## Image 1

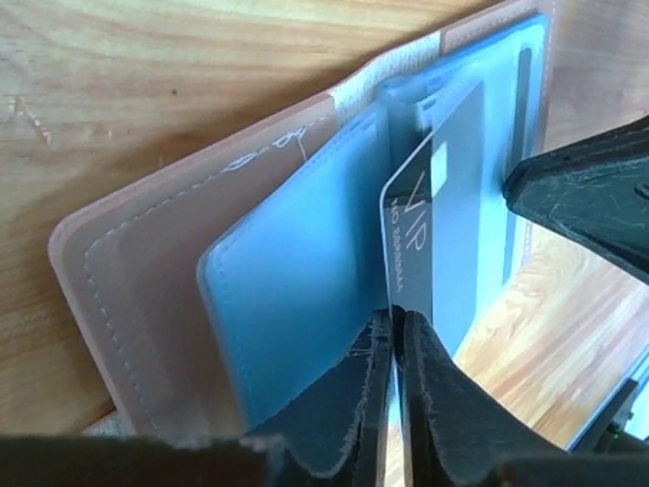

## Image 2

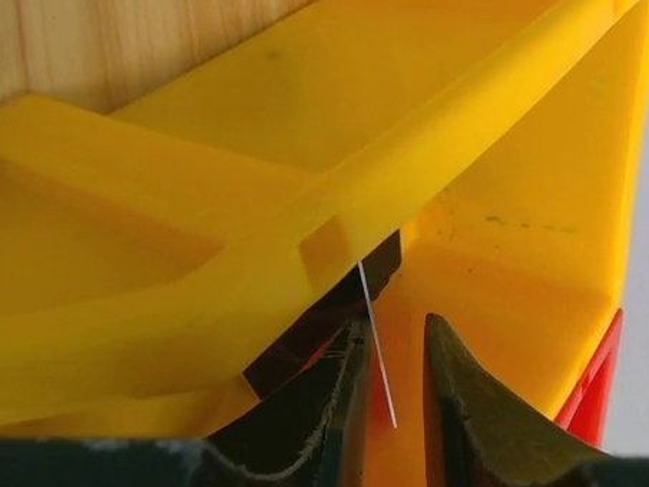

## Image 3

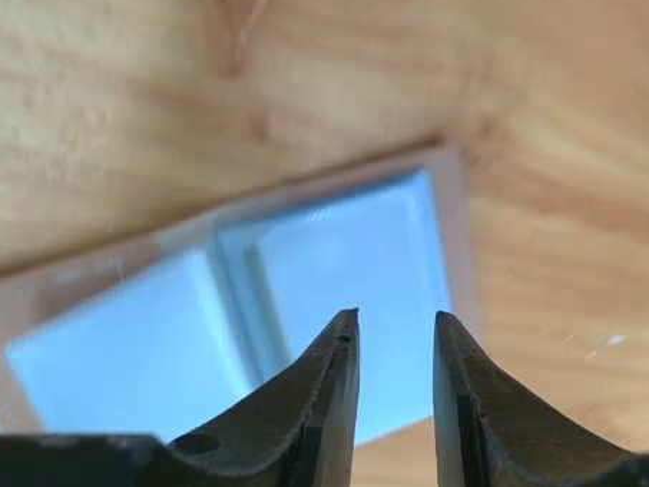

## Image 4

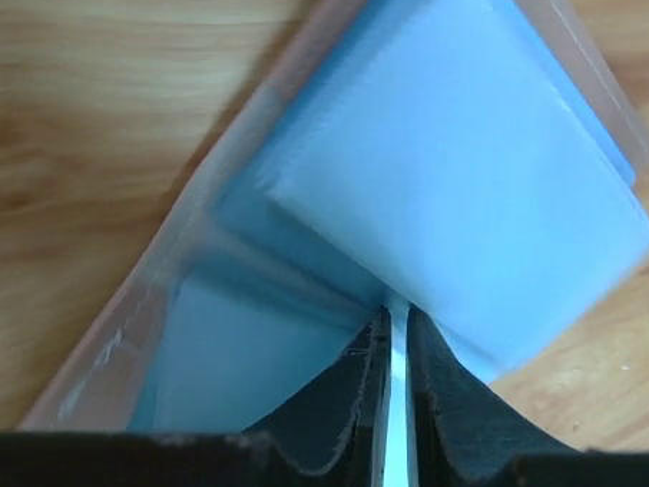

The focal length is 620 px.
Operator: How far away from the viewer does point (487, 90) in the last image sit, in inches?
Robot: Around 5.0 in.
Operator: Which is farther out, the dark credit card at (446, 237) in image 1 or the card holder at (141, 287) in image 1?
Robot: The dark credit card.
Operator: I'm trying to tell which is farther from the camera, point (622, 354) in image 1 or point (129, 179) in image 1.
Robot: Point (622, 354) in image 1.
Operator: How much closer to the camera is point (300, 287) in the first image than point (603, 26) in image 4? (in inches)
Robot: 0.8 in.
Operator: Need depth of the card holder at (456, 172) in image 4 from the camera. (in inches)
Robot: Around 5.2 in.
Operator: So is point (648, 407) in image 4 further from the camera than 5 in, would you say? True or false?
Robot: True.
